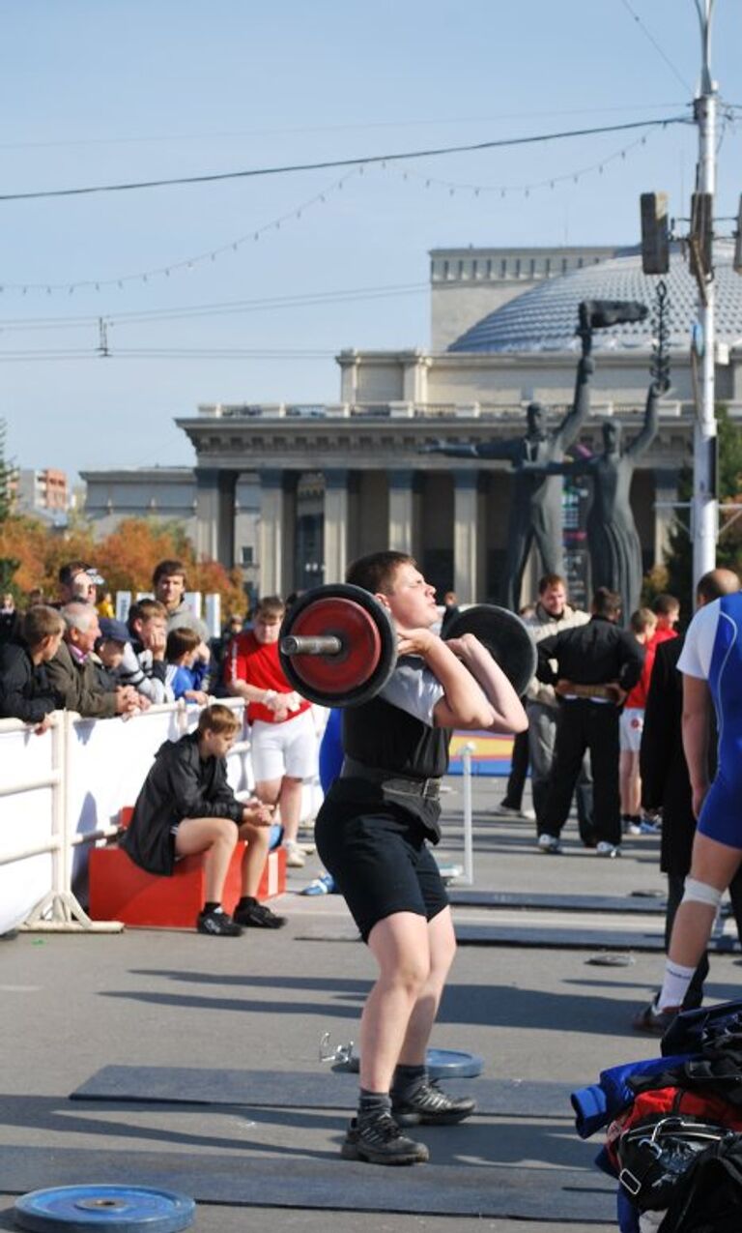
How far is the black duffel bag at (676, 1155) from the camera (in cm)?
499.6
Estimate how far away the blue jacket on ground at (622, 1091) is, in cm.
548.4
